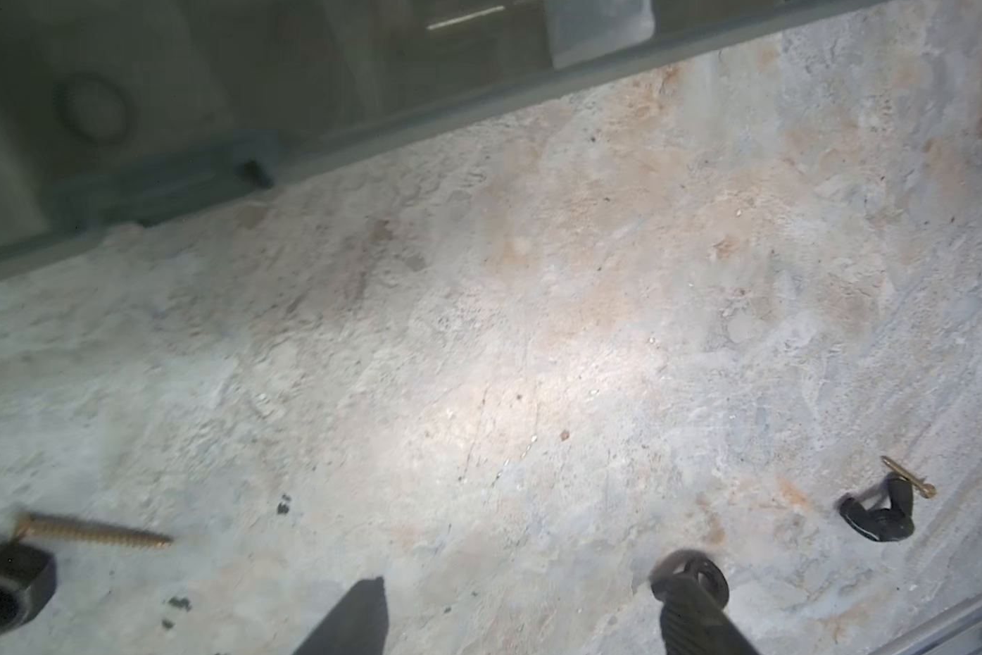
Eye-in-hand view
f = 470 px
Query: Which way is the brass screw at column 34, row 525 from the fingertips, left or right, and how far? Report lengths in centimetres.
Result: 14.5 cm left.
Query: Along the viewing direction, how far away is the brass screw at column 34, row 525? Report lengths in centimetres.
Result: 14.0 cm.
